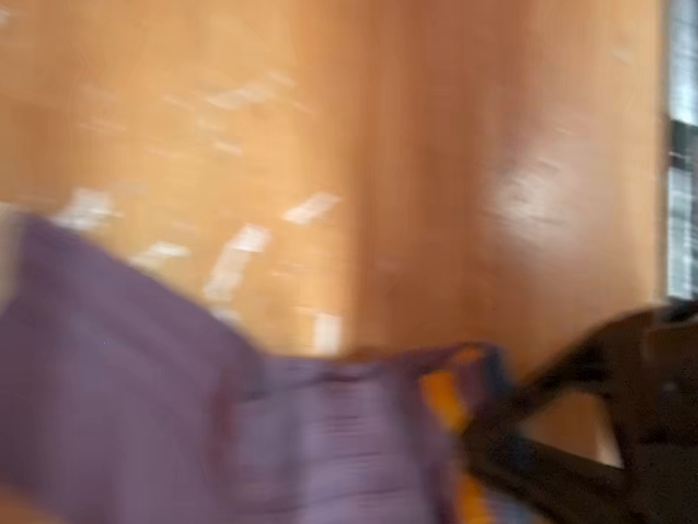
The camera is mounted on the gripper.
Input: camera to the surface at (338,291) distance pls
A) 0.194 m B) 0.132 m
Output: A
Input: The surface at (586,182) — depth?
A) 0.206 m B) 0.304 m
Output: A
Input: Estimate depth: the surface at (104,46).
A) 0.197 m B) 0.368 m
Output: A
